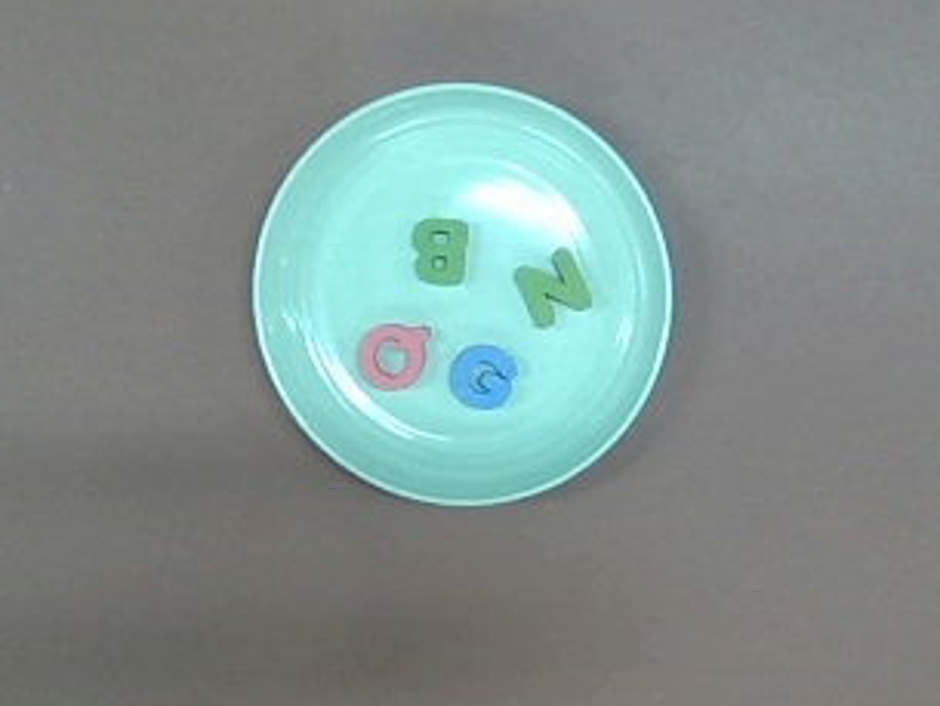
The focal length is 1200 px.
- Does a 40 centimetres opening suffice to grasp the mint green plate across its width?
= Yes.
